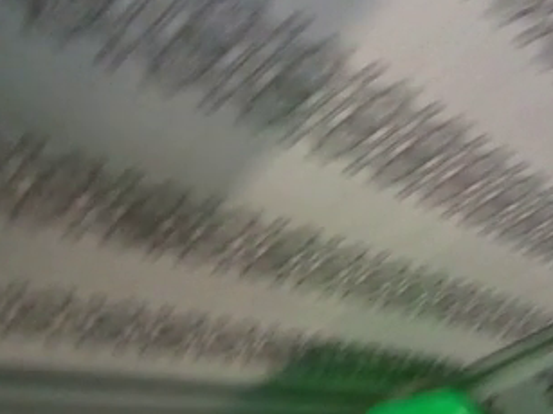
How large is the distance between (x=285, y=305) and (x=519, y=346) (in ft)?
1.264

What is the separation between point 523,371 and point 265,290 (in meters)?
0.442

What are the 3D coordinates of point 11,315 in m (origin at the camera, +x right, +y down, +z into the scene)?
(-0.183, 0.077, 0.512)

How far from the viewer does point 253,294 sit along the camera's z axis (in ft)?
1.893

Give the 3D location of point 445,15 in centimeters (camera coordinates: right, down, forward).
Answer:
(8.7, -9.8, 36.3)

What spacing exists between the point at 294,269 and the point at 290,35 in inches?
9.57

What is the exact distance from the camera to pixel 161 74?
14.02 inches

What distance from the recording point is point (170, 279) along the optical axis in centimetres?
52.4

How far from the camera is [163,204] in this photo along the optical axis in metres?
0.447

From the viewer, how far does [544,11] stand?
37.6 cm

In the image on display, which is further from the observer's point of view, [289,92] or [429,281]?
[429,281]

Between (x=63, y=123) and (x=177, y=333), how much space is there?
278 mm

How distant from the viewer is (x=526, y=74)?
41.7 cm

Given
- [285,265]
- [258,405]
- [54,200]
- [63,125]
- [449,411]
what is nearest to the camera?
[63,125]

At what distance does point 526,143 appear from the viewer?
481mm

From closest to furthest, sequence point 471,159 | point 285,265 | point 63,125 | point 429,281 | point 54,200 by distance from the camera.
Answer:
point 63,125 < point 54,200 < point 471,159 < point 285,265 < point 429,281

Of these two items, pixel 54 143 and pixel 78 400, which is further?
pixel 78 400

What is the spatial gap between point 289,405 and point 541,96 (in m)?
0.452

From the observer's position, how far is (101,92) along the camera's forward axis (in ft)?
1.175

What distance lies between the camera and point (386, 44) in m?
0.372

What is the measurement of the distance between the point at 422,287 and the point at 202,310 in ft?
0.675

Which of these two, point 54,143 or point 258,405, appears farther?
point 258,405

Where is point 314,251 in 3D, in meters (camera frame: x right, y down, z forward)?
(0.030, 0.034, 0.541)
